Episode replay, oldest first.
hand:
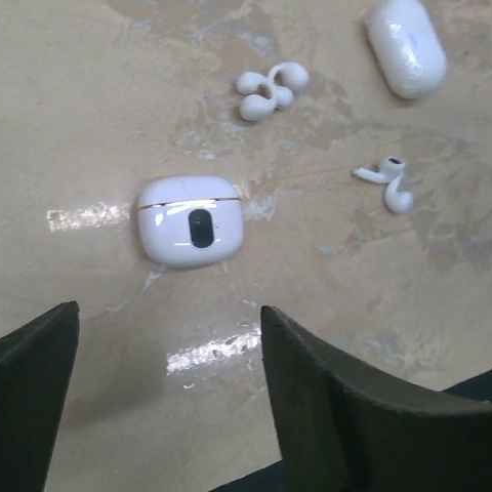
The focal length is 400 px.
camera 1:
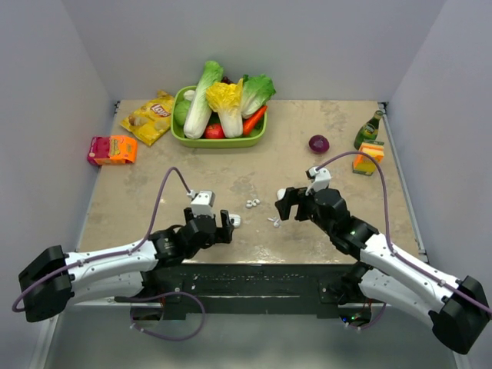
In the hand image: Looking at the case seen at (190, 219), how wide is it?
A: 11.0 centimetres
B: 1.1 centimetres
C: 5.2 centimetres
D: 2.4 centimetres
C
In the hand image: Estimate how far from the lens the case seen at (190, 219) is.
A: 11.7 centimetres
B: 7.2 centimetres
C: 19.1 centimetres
C
